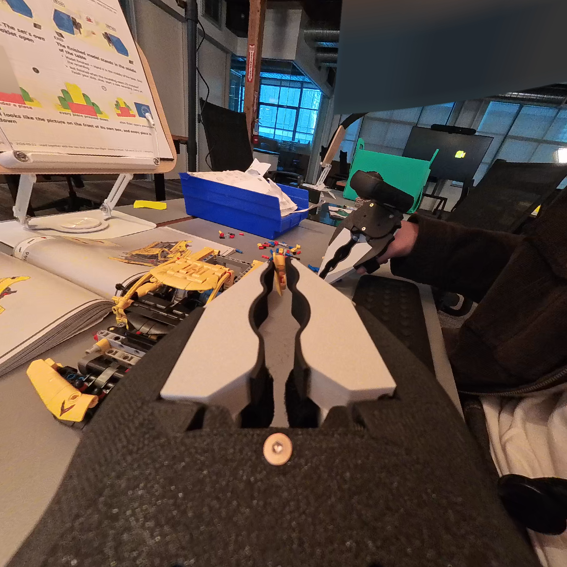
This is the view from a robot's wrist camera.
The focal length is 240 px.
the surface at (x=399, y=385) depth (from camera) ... 6.6 centimeters
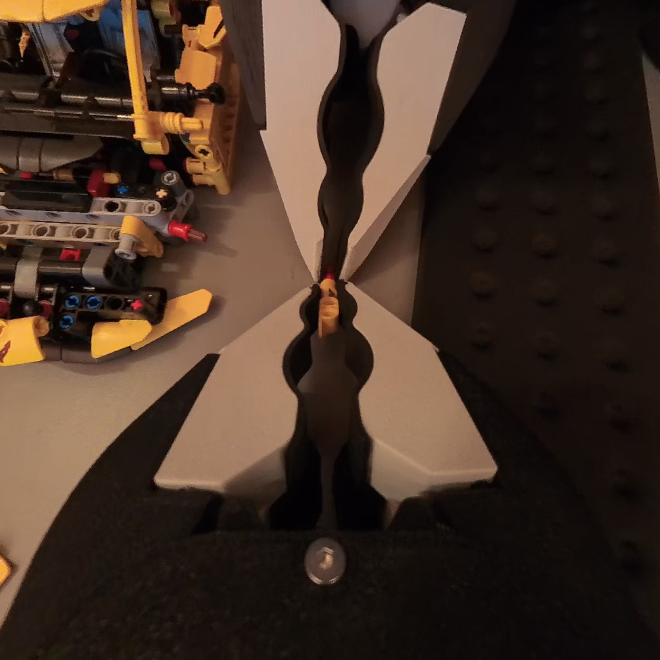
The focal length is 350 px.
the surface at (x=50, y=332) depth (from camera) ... 13.0 centimeters
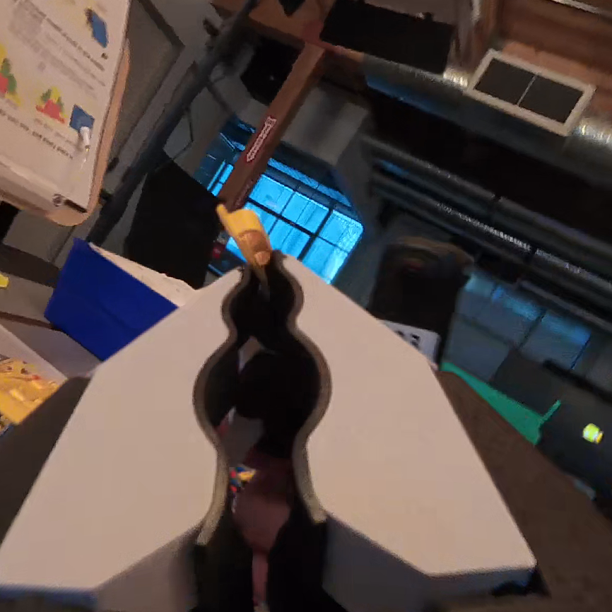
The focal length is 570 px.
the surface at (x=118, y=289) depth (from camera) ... 63.6 centimeters
